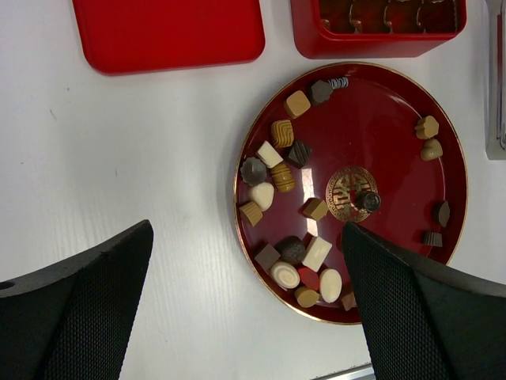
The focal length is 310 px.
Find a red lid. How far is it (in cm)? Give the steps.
Position in the image: (129, 36)
Endpoints: (81, 37), (263, 37)
Size in the image = 263 - 81 = 182 px
True size ≈ 18.7 cm
Distance from the camera = focal length * true size / size in the image = 310 * 18.7 / 182 = 31.9 cm
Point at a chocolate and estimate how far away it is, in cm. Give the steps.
Position in the image: (299, 153)
Endpoints: (292, 164), (305, 144)
Size in the image = sqrt((305 - 292)^2 + (164 - 144)^2) = 24 px
True size ≈ 2.7 cm
Distance from the camera = focal length * true size / size in the image = 310 * 2.7 / 24 = 34.9 cm
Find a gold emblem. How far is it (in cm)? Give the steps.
Position in the image: (349, 181)
Endpoints: (340, 220), (360, 167)
Size in the image = sqrt((360 - 340)^2 + (220 - 167)^2) = 57 px
True size ≈ 6.9 cm
Distance from the camera = focal length * true size / size in the image = 310 * 6.9 / 57 = 37.5 cm
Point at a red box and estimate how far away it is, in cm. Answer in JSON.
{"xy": [315, 41], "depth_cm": 32.6}
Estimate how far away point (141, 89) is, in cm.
32.0
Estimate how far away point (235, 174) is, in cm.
32.1
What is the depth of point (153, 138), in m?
0.325
